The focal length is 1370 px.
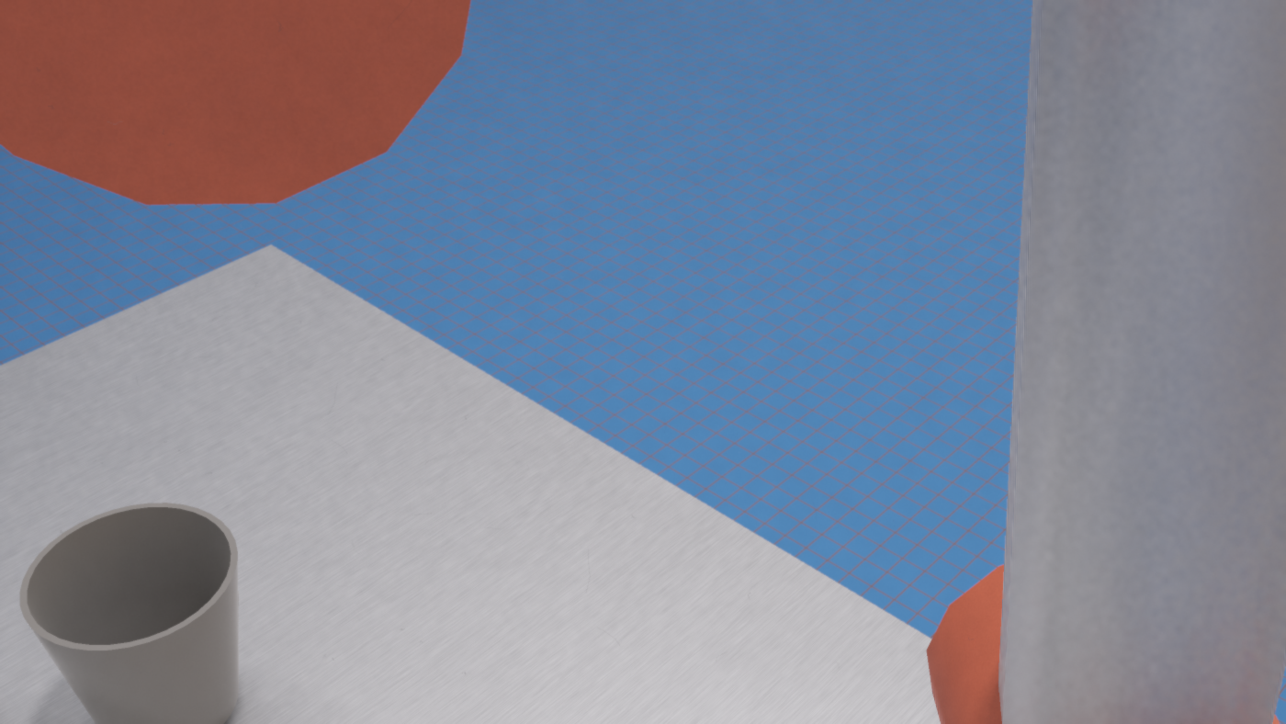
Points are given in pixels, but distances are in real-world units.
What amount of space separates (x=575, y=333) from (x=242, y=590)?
1.829 meters

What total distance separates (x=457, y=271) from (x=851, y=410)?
2.791 feet

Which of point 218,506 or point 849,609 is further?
point 218,506

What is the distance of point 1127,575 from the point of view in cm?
34.5

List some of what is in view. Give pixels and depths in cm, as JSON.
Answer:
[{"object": "cup", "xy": [139, 598], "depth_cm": 65.4}]

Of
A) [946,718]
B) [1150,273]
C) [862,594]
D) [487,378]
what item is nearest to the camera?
[1150,273]

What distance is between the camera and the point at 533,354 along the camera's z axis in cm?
247.6

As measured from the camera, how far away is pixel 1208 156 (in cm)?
27.4

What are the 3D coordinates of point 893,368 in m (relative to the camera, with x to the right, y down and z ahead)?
(0.446, 0.012, 2.439)

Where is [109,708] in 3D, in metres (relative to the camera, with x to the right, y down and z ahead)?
(-0.233, 0.151, 0.597)

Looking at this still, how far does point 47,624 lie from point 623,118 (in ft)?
9.076

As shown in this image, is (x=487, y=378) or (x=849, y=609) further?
(x=487, y=378)

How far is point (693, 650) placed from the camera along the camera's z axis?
676 millimetres

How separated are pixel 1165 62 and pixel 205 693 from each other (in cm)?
50.1

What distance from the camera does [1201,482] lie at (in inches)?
12.63

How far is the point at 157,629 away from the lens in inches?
26.15

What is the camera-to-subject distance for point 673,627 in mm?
689

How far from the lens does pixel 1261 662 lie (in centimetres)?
36.5
